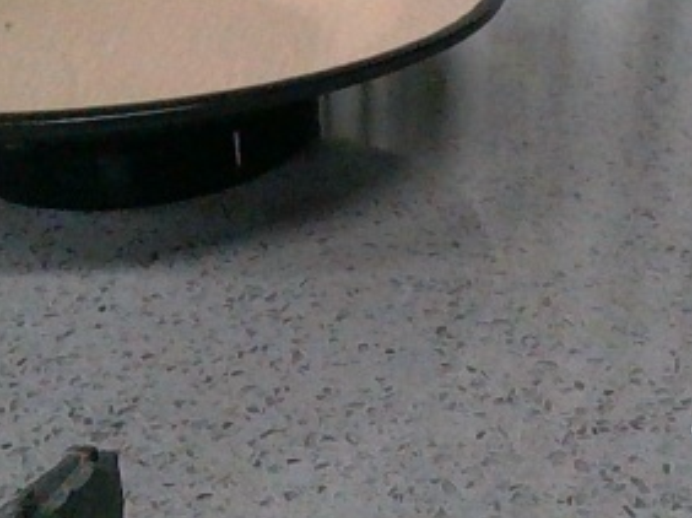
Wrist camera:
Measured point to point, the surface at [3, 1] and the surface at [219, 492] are 9.2 in apart.
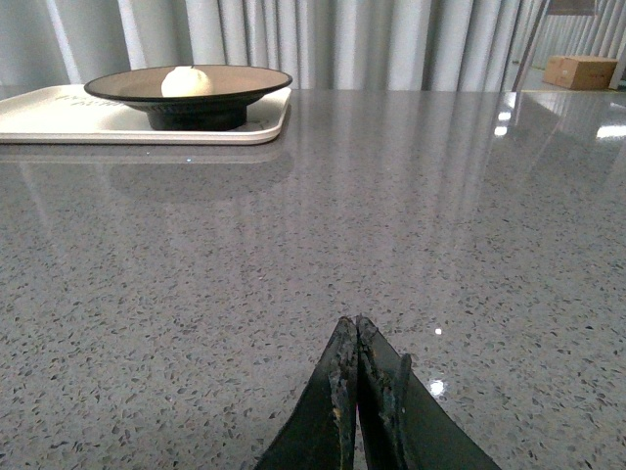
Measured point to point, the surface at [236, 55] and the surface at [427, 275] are 23.1 in apart.
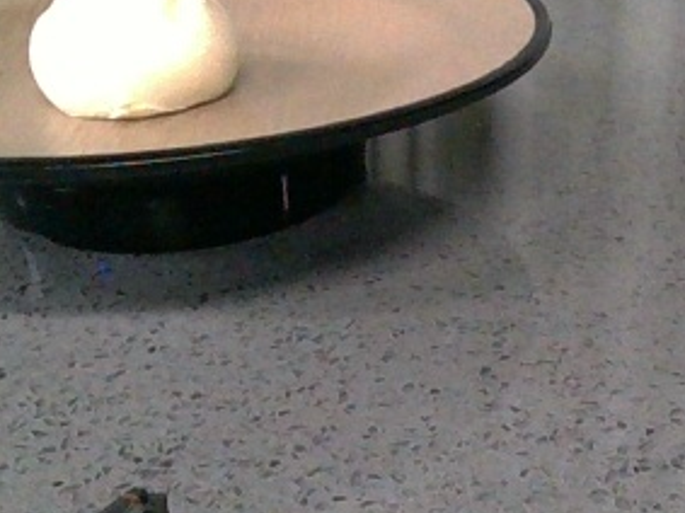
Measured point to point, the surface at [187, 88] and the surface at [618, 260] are 5.1 in apart.
